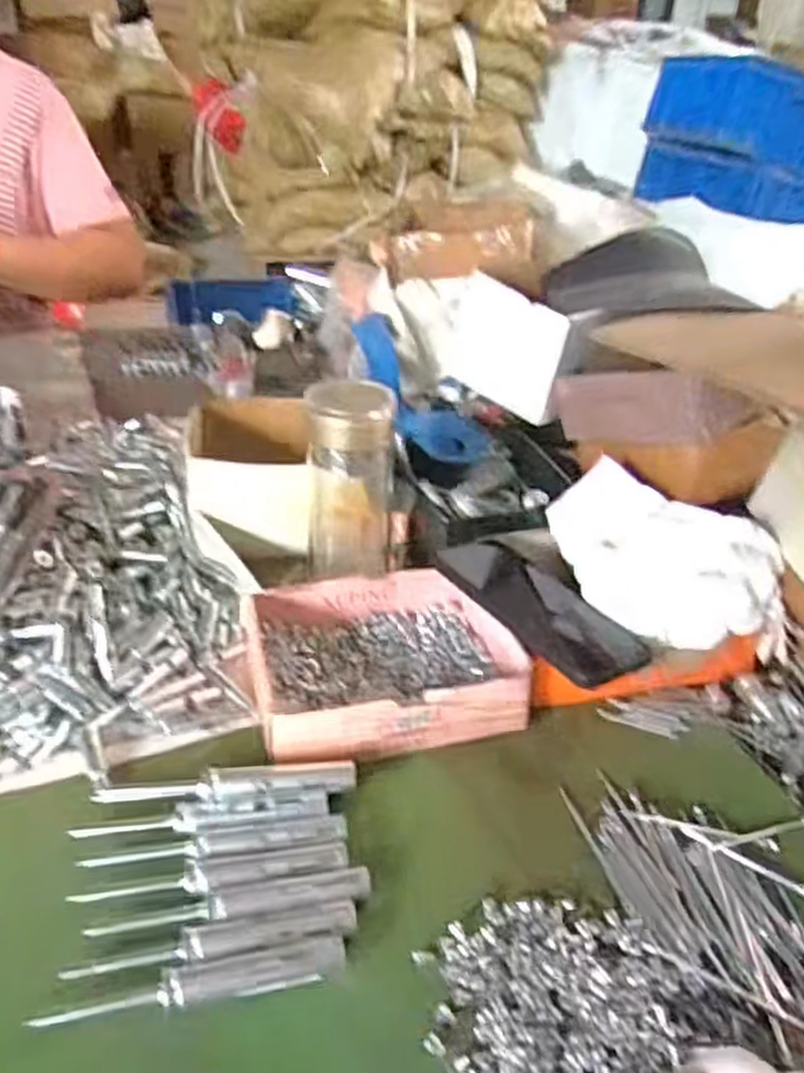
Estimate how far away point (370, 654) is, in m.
0.542
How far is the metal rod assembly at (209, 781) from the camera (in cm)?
46.8
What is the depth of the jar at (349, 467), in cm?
61.1
